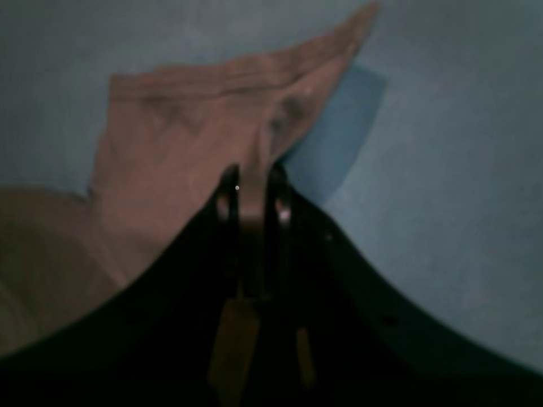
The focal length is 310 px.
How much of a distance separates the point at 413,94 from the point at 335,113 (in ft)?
0.094

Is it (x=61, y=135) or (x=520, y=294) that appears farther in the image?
(x=61, y=135)

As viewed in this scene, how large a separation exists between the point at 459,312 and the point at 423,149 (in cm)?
5.7

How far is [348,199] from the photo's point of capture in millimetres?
124

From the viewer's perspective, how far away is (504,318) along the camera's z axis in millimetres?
99

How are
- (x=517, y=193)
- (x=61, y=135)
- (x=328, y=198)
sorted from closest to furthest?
(x=517, y=193)
(x=328, y=198)
(x=61, y=135)

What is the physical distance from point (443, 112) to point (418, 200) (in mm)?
31

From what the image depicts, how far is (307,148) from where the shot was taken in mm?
123

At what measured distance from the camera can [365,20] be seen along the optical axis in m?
0.120

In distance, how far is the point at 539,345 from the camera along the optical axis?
3.75 inches

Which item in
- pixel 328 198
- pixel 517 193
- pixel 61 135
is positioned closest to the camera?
pixel 517 193

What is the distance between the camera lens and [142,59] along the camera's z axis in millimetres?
184

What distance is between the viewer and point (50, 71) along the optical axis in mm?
243

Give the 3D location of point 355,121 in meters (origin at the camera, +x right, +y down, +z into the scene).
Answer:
(0.033, -0.032, 0.122)

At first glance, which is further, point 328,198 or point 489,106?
point 328,198

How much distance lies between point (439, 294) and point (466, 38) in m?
0.086

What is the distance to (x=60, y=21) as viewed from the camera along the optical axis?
232mm

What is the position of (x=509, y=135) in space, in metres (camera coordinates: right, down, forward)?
(0.074, -0.021, 0.098)

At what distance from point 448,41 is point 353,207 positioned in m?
0.065

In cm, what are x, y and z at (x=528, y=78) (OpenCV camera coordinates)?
(7.8, -3.8, 9.6)

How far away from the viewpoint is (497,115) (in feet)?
0.326

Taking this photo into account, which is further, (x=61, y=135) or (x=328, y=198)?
(x=61, y=135)

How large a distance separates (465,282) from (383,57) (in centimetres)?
8.4
